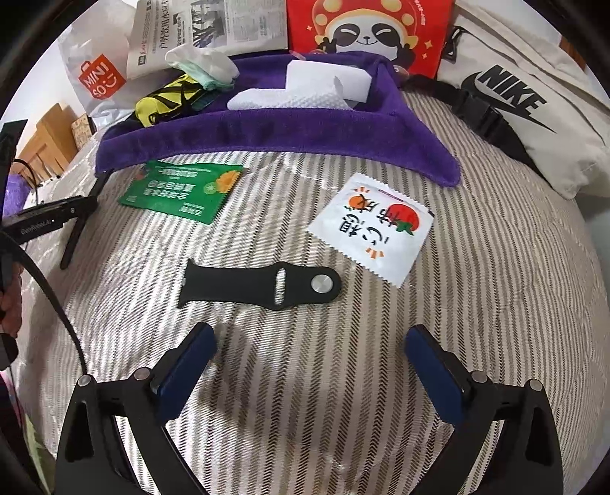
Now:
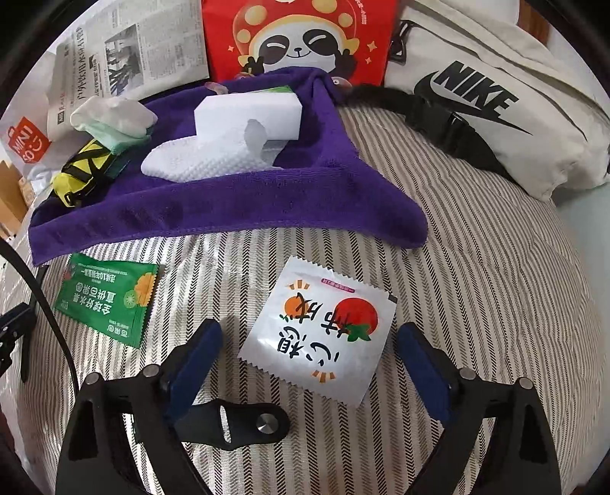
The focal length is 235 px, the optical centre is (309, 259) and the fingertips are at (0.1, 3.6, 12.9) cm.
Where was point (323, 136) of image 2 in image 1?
[385, 103]
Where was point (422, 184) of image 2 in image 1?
[460, 153]
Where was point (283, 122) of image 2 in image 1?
[356, 86]
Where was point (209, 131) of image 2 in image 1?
[298, 81]
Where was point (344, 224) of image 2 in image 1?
[398, 160]
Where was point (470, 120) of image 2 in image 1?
[505, 115]
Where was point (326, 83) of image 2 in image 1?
[388, 68]
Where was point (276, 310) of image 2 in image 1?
[342, 203]
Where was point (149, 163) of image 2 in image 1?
[239, 99]
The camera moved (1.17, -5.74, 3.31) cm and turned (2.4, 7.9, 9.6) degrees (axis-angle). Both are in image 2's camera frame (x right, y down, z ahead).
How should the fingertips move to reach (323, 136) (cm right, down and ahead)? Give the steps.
Same point in image 1: (385, 103)
Lens distortion: too large to triangulate
Depth ≈ 15.6 cm
Right of the camera ≈ 1.0 cm
Down from the camera ≈ -9.1 cm
From the fingertips = (right, down, depth) - fingertips = (1.0, -9.1, 15.6) - (0.1, 3.6, 12.9) = (0.9, -12.7, 2.7) cm
Between the fingers? no
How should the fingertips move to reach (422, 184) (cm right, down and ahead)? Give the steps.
Same point in image 1: (460, 153)
Lens distortion: too large to triangulate
Depth ≈ 17.2 cm
Right of the camera ≈ 9.4 cm
Down from the camera ≈ -6.2 cm
From the fingertips = (right, down, depth) - fingertips = (9.4, -6.2, 17.2) - (0.1, 3.6, 12.9) = (9.3, -9.8, 4.3) cm
Between the fingers? no
